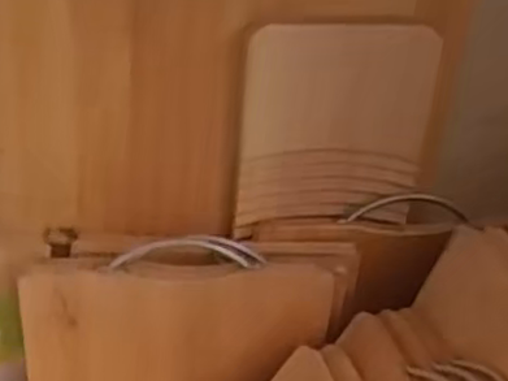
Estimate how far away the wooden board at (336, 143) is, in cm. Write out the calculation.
Endpoints: (334, 24), (334, 217)
Real size ≈ 16.4 cm
Apparent size = 217 - 24 = 193 px
Focal length ≈ 860 px
Distance from the camera = focal length × real size / apparent size = 860 × 16.4 / 193 = 73.1 cm
